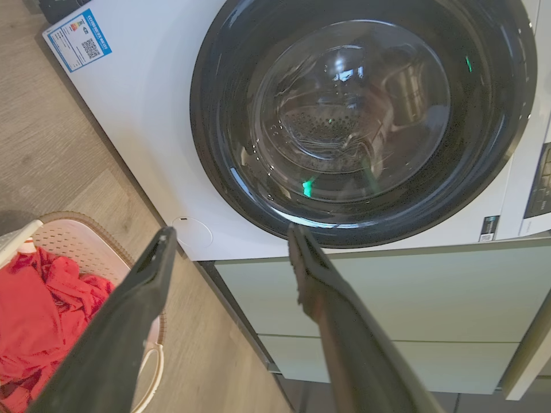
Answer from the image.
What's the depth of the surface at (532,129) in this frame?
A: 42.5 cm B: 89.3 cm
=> A: 42.5 cm
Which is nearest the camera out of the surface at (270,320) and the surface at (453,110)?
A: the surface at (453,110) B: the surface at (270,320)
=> A: the surface at (453,110)
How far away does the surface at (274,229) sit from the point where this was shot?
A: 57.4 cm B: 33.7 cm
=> A: 57.4 cm
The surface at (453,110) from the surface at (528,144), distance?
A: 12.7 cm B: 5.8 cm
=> A: 12.7 cm
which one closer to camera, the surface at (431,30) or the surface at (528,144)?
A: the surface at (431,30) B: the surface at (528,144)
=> A: the surface at (431,30)
